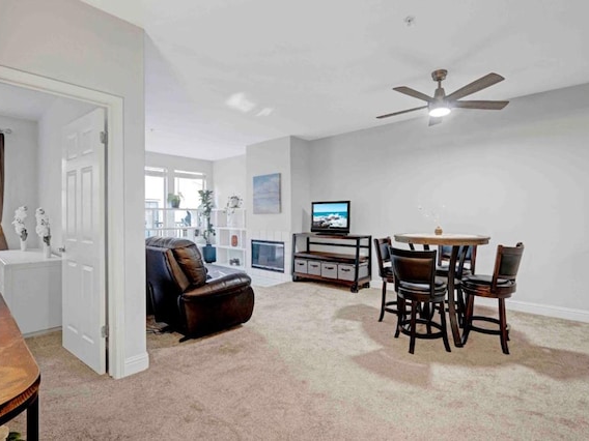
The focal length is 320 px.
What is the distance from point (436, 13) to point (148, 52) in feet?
8.09

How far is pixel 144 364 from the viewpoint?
2478 mm

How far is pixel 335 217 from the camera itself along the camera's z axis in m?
5.66

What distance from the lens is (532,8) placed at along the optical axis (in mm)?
2285

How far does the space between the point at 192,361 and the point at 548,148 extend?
456cm

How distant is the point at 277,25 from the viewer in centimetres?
253

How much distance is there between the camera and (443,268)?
11.1 ft

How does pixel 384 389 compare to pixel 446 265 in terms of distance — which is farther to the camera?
pixel 446 265

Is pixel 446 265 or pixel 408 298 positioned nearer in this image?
pixel 408 298

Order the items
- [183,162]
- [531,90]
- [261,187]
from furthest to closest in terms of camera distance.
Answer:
[183,162] > [261,187] > [531,90]

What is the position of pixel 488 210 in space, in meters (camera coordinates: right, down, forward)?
(2.62, -0.13, 4.20)

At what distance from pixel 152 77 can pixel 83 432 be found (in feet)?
10.6

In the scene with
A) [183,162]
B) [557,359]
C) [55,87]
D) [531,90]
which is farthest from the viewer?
[183,162]

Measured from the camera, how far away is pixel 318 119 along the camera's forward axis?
494cm

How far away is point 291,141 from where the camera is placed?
596cm

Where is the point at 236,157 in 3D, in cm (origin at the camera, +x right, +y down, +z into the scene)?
(-142, -156, 789)

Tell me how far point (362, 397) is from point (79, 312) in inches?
91.3

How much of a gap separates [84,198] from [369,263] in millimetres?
4110

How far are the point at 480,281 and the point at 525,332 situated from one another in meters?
0.96

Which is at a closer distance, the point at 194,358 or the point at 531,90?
the point at 194,358

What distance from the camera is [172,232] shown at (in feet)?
25.2

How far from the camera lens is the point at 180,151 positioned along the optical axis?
24.1ft

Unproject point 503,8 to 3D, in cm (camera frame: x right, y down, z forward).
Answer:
(154, -156, 229)
